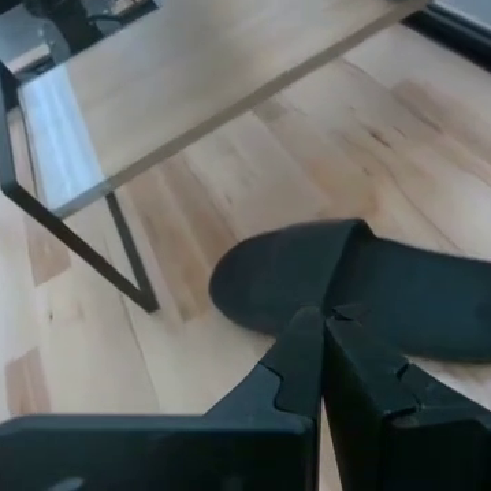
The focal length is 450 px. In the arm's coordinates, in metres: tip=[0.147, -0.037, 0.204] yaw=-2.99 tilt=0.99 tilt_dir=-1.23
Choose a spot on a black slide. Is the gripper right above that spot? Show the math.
Black slide: at (387, 294)
Spot straight below the gripper: (388, 467)
Offset right in the image: about 0.016 m
Offset up in the image: about 0.110 m
Image right, in the arm's axes = (cos(yaw), sin(yaw)) = (cos(-2.99), sin(-2.99)) = (-0.989, -0.151)
Image up, in the arm's axes = (-sin(yaw), cos(yaw)) = (0.151, -0.989)
Move = offset right * image right + offset up * image up = 0.016 * (-0.989, -0.151) + 0.110 * (0.151, -0.989) = (0.001, -0.111) m
New position = tip + move = (0.147, -0.037) + (0.001, -0.111) = (0.148, -0.148) m
Length of the move = sqrt(0.001^2 + (-0.111)^2) = 0.111 m
Lined up (within 0.02 m)? 0.111 >= 0.02, so no
